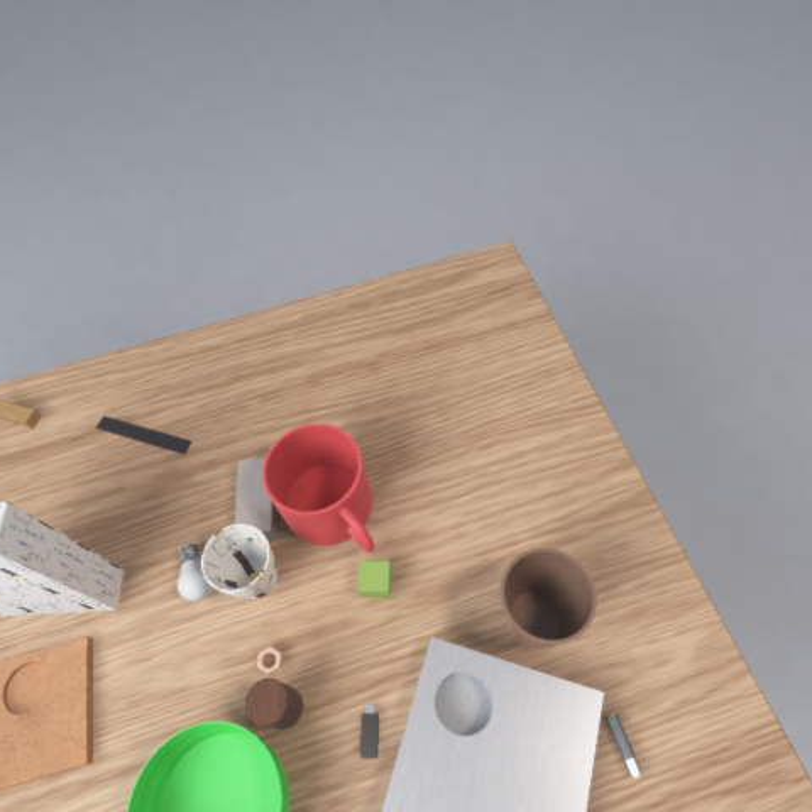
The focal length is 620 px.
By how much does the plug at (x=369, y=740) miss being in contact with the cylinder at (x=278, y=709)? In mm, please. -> 50
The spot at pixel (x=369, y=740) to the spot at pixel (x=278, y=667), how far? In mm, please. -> 97
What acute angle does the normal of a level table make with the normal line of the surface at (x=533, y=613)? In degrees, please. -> 0
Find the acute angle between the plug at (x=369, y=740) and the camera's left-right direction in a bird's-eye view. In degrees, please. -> 89
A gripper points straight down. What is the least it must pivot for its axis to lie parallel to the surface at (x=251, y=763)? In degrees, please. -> 90
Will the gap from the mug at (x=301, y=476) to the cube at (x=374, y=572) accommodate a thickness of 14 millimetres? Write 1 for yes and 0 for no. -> 0
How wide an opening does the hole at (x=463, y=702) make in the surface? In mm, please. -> 47
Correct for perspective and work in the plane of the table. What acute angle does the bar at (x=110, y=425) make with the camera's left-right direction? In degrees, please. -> 18
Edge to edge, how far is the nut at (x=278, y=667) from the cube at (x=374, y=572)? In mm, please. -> 83
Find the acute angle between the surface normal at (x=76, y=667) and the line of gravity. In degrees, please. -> 0
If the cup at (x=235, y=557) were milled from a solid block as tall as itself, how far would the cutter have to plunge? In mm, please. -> 63
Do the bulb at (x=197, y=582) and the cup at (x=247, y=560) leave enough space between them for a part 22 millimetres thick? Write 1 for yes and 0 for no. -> 0
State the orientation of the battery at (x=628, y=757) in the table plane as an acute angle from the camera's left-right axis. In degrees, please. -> 74
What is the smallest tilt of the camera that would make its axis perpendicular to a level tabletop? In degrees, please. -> 31
